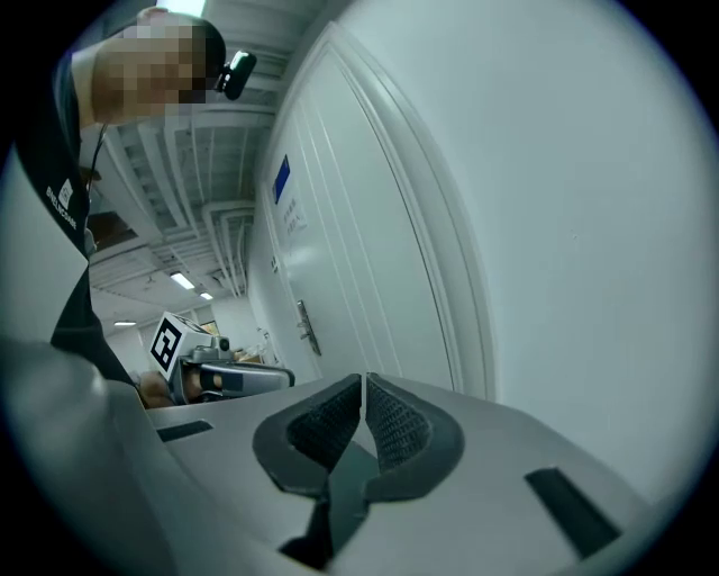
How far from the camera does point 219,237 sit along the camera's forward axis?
1.90 metres

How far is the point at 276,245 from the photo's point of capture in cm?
112.7

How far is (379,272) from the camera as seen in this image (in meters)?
0.45

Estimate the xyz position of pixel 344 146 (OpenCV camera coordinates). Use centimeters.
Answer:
(-5.0, -43.0, 42.0)

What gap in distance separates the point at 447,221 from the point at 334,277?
1.492 feet

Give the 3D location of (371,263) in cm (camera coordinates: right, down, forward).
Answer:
(2.9, -7.2, 46.7)

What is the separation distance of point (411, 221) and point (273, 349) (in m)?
3.45

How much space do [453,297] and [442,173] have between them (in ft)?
0.75

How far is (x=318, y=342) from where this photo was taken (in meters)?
0.99

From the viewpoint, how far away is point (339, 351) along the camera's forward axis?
787 mm

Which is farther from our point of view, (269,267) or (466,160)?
(269,267)

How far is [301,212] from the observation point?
2.346ft

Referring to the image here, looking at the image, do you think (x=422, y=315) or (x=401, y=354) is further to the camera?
(x=401, y=354)

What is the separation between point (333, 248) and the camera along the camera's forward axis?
592mm

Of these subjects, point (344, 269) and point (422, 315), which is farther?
point (344, 269)

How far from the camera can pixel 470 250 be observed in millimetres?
250

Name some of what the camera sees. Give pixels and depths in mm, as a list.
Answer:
- blue sign [279, 178]: 847 mm

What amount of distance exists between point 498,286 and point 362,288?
0.37m
